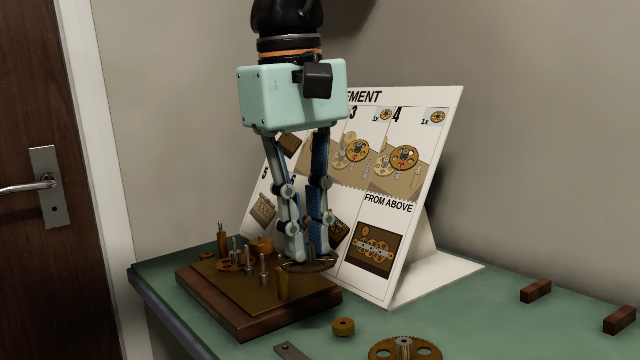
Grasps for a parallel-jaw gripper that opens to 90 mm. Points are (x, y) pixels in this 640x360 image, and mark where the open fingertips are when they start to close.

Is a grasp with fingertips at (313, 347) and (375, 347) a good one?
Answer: No

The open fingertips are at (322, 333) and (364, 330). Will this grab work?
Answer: Yes

